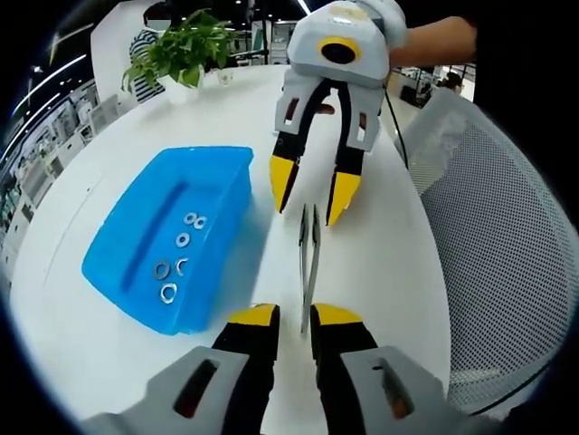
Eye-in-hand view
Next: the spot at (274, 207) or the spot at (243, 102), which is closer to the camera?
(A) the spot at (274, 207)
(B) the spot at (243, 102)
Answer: A
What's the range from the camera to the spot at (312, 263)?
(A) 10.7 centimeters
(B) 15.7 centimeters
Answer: B
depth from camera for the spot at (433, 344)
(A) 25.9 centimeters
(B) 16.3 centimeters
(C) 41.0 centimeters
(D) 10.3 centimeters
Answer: D
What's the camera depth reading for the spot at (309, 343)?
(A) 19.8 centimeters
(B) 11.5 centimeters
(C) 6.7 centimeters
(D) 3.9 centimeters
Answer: B
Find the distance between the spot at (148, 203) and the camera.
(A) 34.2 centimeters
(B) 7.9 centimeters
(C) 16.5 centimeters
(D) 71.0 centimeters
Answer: C
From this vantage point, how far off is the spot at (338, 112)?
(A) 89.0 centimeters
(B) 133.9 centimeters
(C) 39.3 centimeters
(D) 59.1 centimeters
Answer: C
